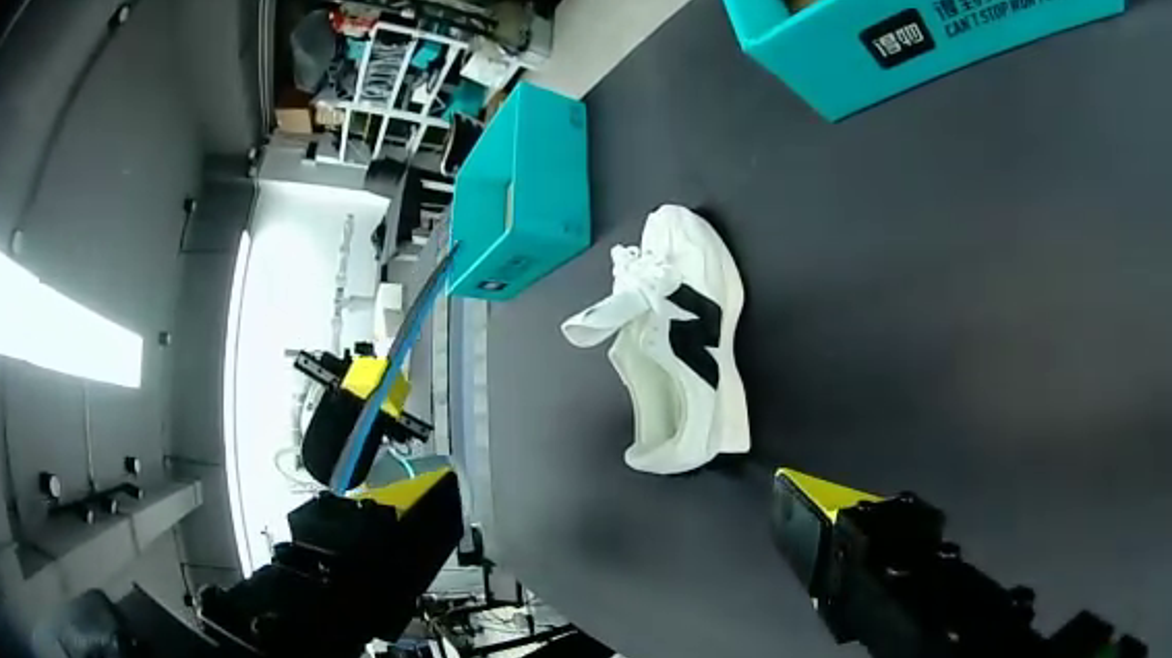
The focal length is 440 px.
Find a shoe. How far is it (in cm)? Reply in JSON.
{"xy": [671, 315], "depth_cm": 41.1}
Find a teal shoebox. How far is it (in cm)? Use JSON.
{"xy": [524, 181], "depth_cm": 63.1}
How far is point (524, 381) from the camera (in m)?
0.853
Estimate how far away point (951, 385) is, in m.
0.260
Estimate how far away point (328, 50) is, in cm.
227.3
